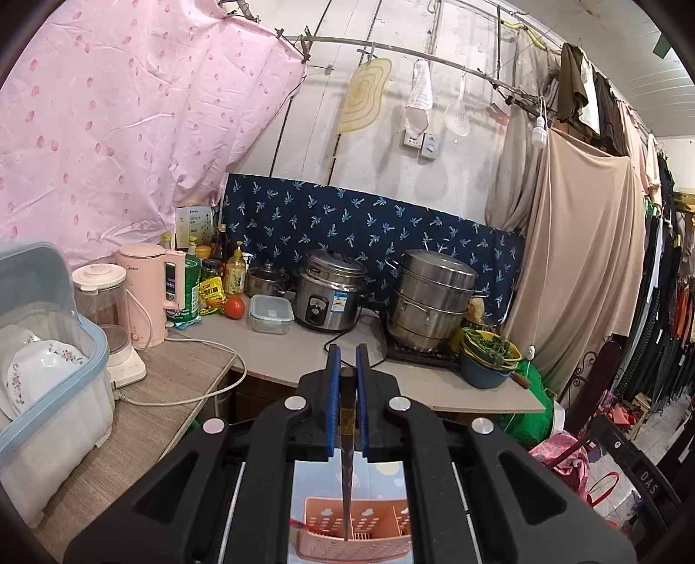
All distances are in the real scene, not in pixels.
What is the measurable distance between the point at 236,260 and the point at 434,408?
0.875 meters

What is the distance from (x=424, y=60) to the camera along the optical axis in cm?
83.8

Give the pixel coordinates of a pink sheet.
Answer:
[108,129]

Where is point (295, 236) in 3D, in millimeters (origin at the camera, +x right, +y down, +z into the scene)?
(-233, -199, 1155)

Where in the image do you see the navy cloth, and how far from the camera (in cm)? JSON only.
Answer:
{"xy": [369, 226], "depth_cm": 111.7}

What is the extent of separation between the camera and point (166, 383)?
446 mm

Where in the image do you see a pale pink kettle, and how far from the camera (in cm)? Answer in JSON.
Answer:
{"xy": [145, 295], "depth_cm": 49.3}

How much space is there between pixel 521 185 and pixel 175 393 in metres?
1.490

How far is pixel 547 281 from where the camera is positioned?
0.990 meters

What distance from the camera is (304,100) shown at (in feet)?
3.499

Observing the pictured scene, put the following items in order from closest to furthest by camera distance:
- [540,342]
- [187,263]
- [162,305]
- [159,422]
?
[159,422] → [162,305] → [187,263] → [540,342]

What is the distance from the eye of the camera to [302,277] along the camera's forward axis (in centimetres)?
93.5

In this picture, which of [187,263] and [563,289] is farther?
[563,289]

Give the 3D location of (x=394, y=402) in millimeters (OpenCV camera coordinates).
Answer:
(15, 39, 79)

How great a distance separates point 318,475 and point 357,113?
1.141 m

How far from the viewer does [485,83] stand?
1.012 metres

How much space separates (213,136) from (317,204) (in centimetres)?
52.1

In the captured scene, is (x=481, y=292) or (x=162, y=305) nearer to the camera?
(x=162, y=305)

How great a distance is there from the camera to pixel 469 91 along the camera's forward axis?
1.035 metres

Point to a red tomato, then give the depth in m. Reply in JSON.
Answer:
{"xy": [234, 307], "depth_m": 0.856}

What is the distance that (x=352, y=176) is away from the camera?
1173 millimetres

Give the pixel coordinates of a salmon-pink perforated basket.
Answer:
[352,536]
